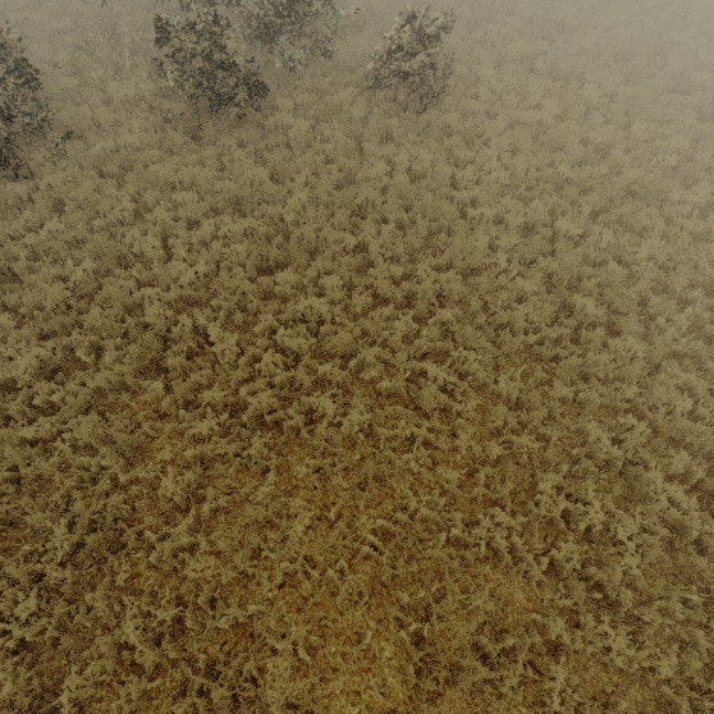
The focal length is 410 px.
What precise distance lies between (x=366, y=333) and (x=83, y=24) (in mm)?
16760

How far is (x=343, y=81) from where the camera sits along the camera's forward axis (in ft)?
44.1

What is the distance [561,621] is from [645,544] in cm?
175

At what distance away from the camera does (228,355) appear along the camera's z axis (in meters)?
7.77

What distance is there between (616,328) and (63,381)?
1102 centimetres

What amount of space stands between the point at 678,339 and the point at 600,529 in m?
4.76

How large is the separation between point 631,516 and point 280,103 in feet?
43.1

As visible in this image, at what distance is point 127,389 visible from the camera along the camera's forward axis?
756cm

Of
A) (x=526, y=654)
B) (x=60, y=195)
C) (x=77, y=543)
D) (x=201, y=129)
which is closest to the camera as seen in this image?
(x=526, y=654)

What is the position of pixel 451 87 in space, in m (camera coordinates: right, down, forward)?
(3.06, -8.83, 13.41)

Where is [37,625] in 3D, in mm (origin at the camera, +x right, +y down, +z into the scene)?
(-4098, 3432, 5182)

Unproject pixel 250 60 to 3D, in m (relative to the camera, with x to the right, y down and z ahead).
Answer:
(-2.96, -8.18, 11.17)

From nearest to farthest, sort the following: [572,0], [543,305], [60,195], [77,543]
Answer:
1. [77,543]
2. [543,305]
3. [60,195]
4. [572,0]

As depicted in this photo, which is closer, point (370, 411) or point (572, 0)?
point (370, 411)

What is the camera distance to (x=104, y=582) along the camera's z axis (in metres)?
5.73

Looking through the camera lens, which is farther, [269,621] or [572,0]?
[572,0]

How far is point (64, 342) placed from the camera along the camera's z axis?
25.2 feet

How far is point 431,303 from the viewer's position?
8.94m

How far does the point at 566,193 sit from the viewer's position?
10.5 metres

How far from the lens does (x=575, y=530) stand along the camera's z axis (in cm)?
658

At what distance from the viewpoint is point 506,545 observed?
6.03 m

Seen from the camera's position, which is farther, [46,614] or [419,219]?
[419,219]

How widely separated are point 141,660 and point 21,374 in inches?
201
